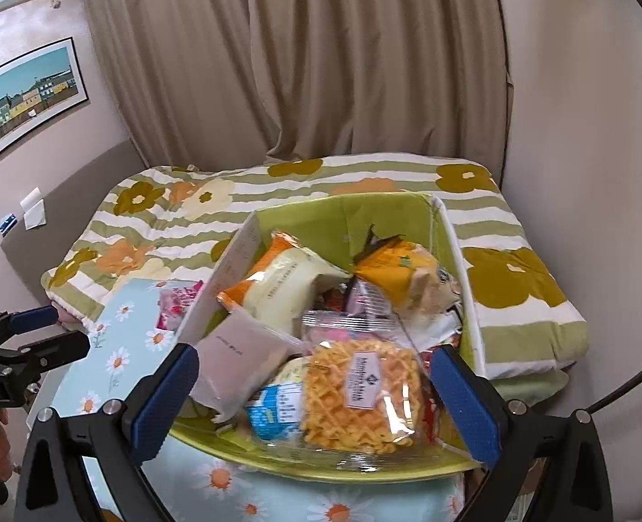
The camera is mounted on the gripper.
Prompt: Identify the one closer to the camera: the point at (x=162, y=163) or the point at (x=203, y=110). Reply in plain English.
Response: The point at (x=203, y=110), it seems.

Prompt: Which is further into the scene, the point at (x=472, y=265) or the point at (x=413, y=382)? Reply in plain English.
Response: The point at (x=472, y=265), I'd say.

Prompt: Say whether the point at (x=214, y=40) sits closer to the lens than the point at (x=407, y=369) does.
Response: Nope.

Prompt: Work out how far the point at (x=206, y=432) is from the camera's viewpoint. A rough figure will do. Reply in plain English.
Response: Roughly 9 in from the viewpoint.

Prompt: Q: distance between the point at (x=162, y=163) and the point at (x=407, y=369)? A rough figure will do. Reply in plain English.
Response: Somewhere around 76 in.

